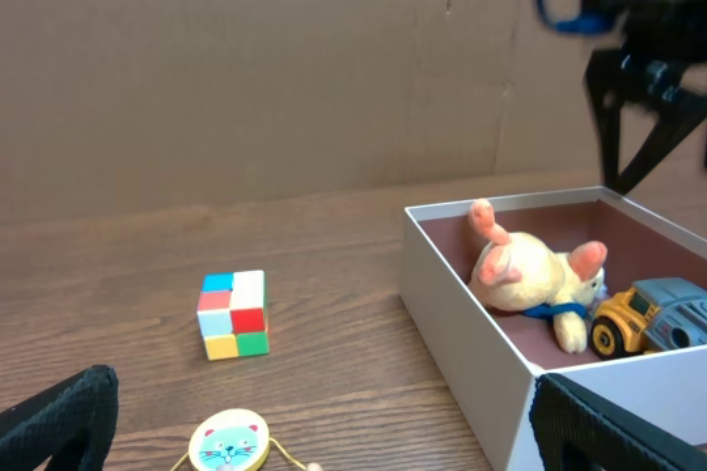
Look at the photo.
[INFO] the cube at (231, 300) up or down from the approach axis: down
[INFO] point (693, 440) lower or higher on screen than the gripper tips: lower
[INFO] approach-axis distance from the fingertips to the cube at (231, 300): 19.9 cm
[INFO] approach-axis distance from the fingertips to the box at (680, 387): 9.5 cm
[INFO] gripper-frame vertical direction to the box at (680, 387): down
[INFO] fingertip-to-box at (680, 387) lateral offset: right 18.8 cm
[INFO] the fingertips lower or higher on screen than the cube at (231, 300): lower
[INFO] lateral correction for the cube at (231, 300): left
